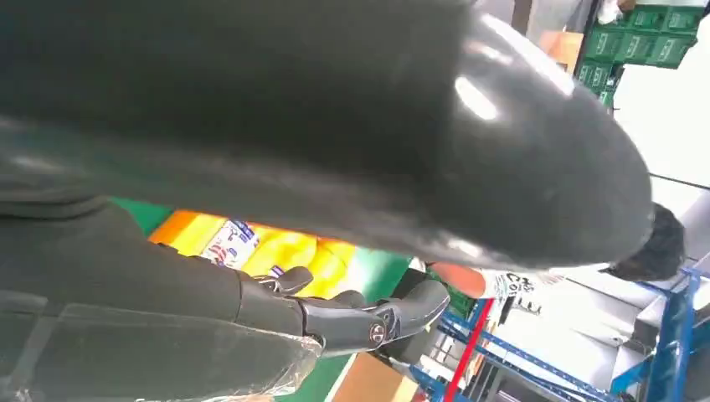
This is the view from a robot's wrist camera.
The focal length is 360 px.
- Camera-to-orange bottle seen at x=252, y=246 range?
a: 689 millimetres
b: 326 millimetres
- b
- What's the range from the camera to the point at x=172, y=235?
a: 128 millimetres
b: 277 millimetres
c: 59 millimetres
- b
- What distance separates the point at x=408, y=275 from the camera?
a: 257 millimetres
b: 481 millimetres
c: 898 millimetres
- c
